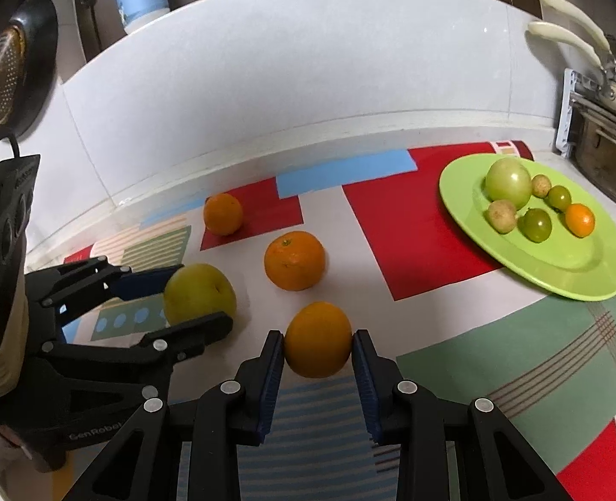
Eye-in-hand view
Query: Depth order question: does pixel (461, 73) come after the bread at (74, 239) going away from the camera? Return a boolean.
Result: The camera can't see the bread from here.
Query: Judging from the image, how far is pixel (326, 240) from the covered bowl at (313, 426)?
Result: I can't spot any covered bowl.
Query: Find a small orange. Give the pixel, then the depth in cm.
Result: (318, 342), 10.7 centimetres
